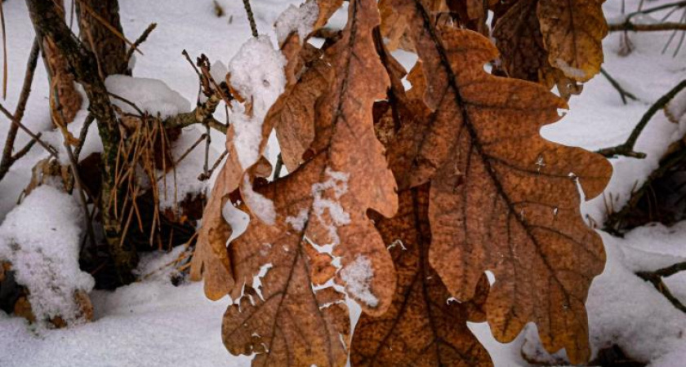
How far away from the viewer does the brown leaf at pixel (222,188) sit?
Options: 3 inches | 5 inches | 8 inches | 13 inches
8 inches
